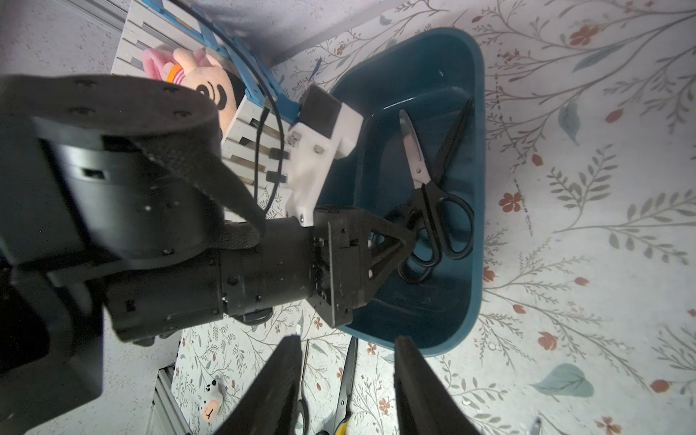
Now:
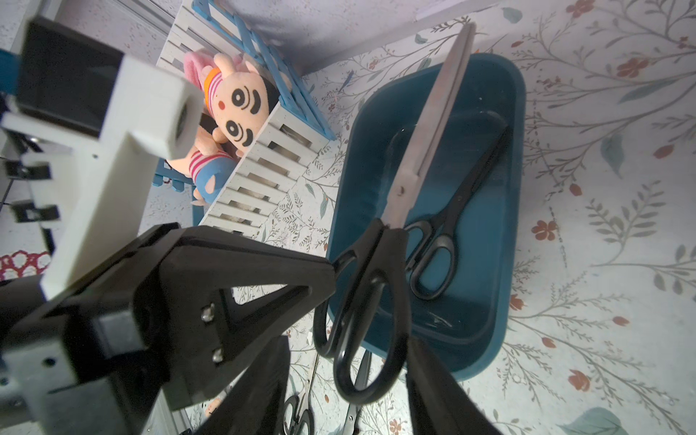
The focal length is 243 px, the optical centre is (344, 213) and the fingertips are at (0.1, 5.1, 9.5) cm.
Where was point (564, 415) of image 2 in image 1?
[535, 375]
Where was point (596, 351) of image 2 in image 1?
[561, 312]
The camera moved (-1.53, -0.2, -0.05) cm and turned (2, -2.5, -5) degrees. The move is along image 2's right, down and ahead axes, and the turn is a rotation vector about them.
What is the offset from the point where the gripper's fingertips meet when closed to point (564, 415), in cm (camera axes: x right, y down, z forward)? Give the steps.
In image 1: (535, 375)
Lens distortion: small
Without the rotation = (535, 375) rotated by (-2, 2.5, 5) degrees = (542, 411)
Shift in x = 542 − 564 = -22 px
Pixels from centre = 542 − 344 = 198 px
Depth = (focal length × move right − pixels from centre × move ahead) ÷ shift = (243 × (-1.53) − 198 × (-0.05)) ÷ (-22) = (-371.79 − (-9.9)) ÷ (-22) = -361.89 ÷ (-22) = 16.4 cm
Right of the camera ≈ 14.8 cm
Down from the camera ≈ 12.8 cm
Offset = (right, down, depth) − fingertips = (14.8, 12.8, 16.4) − (0.1, 5.1, 9.5) = (14.7, 7.7, 6.9) cm
Between the fingers? no
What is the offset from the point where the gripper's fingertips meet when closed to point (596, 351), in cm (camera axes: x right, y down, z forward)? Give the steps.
In image 1: (561, 312)
Lens distortion: small
Without the rotation = (561, 312) rotated by (-2, 2.5, 5) degrees = (574, 347)
Shift in x = 574 − 596 = -22 px
Pixels from centre = 574 − 344 = 230 px
Depth = (focal length × move right − pixels from centre × move ahead) ÷ shift = (243 × (-1.53) − 230 × (-0.05)) ÷ (-22) = (-371.79 − (-11.5)) ÷ (-22) = -360.29 ÷ (-22) = 16.4 cm
Right of the camera ≈ 17.0 cm
Down from the camera ≈ 8.7 cm
Offset = (right, down, depth) − fingertips = (17.0, 8.7, 16.4) − (0.1, 5.1, 9.5) = (16.9, 3.6, 6.9) cm
Between the fingers? no
